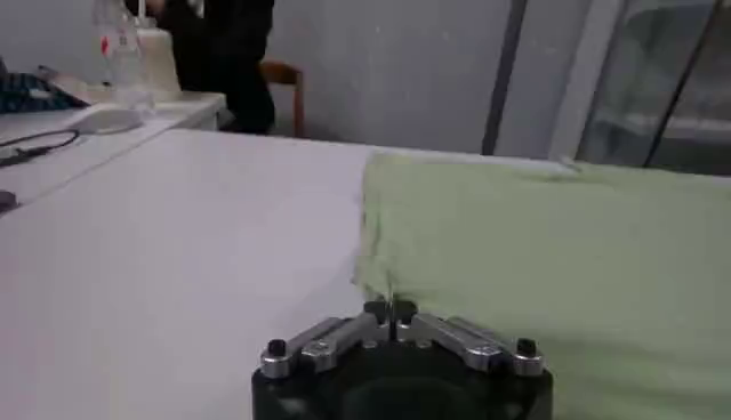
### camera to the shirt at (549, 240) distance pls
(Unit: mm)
404 millimetres.

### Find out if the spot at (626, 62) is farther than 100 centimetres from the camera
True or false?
True.

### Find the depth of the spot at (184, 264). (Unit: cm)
33.8 centimetres.

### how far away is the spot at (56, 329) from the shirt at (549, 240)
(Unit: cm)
44.4 centimetres.

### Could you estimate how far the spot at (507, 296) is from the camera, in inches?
12.5 inches.

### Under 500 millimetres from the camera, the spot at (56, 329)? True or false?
True.

